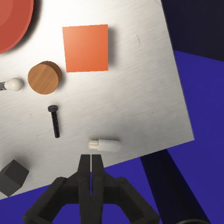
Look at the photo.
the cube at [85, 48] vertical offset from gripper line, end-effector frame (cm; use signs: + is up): 8.2
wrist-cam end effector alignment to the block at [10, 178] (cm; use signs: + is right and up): -12.9, -11.9
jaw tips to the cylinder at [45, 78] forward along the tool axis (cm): 10.5
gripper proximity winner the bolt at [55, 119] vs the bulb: bolt
